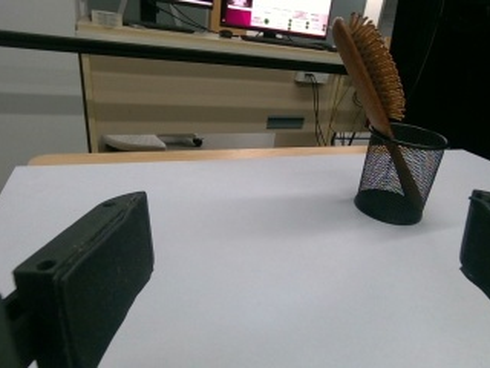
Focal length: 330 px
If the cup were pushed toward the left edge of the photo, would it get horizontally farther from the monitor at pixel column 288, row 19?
no
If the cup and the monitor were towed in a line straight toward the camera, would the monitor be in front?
no
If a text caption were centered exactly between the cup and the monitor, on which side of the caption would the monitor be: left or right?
left
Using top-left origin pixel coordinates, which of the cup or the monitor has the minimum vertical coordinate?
the monitor
